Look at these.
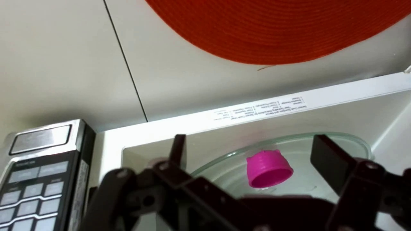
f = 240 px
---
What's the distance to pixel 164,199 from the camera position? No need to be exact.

About 0.12m

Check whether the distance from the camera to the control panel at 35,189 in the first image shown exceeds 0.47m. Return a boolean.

False

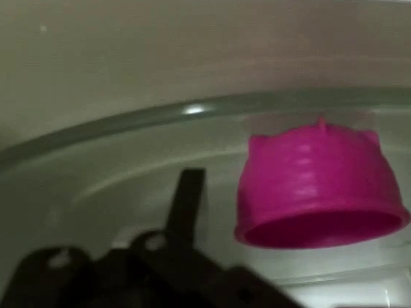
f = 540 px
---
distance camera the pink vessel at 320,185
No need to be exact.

About 0.16m

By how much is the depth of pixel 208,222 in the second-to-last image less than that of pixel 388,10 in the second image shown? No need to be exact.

0.08m

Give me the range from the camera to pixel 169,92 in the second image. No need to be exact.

About 0.20m

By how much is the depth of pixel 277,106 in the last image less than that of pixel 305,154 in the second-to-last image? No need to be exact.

0.18m

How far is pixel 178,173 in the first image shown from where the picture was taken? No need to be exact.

About 0.11m

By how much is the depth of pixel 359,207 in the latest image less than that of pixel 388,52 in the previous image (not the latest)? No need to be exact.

0.17m

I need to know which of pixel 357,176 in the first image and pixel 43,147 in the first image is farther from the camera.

Pixel 43,147 in the first image

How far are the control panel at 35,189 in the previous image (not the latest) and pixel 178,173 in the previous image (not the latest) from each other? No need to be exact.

About 0.20m

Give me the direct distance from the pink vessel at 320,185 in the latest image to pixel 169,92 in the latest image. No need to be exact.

About 0.07m

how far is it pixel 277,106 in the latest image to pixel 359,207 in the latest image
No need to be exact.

About 0.04m

